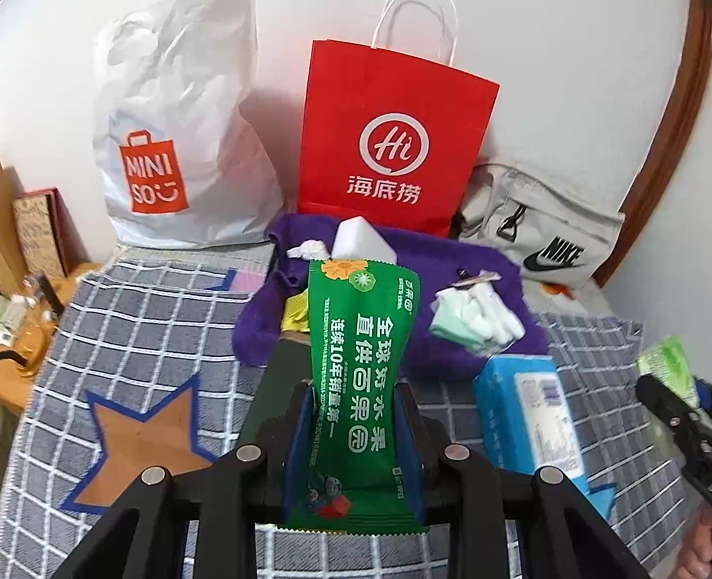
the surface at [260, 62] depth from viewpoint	0.366 meters.
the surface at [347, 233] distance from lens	0.330 meters.
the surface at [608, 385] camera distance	0.357 meters.
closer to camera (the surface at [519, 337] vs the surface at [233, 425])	The surface at [233, 425].
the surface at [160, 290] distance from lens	0.331 meters.
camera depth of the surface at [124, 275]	0.329 meters.
